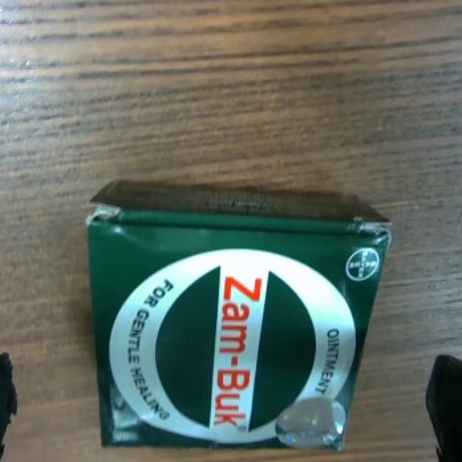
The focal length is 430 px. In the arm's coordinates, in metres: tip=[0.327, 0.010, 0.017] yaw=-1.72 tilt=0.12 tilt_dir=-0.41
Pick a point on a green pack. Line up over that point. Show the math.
Green pack: at (236, 271)
Spot straight below the gripper: (219, 368)
Gap right in the image: about 0.003 m
Gap up in the image: about 0.025 m
Image right, in the arm's axes = (cos(yaw), sin(yaw)) = (cos(-1.72), sin(-1.72)) = (-0.149, -0.989)
Image up, in the arm's axes = (-sin(yaw), cos(yaw)) = (0.989, -0.149)
Move = gap right * image right + gap up * image up = 0.003 * (-0.149, -0.989) + 0.025 * (0.989, -0.149) = (0.024, -0.007) m
Target = tip + move = (0.327, 0.010) + (0.024, -0.007) = (0.351, 0.003) m
Length of the move = sqrt(0.024^2 + (-0.007)^2) = 0.025 m
Lined up already (within 0.02 m)? 0.025 >= 0.02, so no
